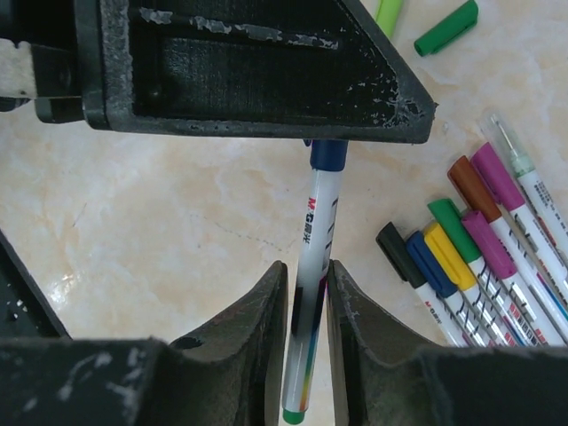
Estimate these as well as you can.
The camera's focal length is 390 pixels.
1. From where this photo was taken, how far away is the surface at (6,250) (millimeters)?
Around 306 millimeters.
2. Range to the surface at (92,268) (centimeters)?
It's about 28.7 centimeters away.
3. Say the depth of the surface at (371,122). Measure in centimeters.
Around 10.1 centimeters.
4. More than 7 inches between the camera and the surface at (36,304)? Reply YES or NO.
YES
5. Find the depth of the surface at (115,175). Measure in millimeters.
Its depth is about 286 millimeters.
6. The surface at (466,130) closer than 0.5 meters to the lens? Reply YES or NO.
YES
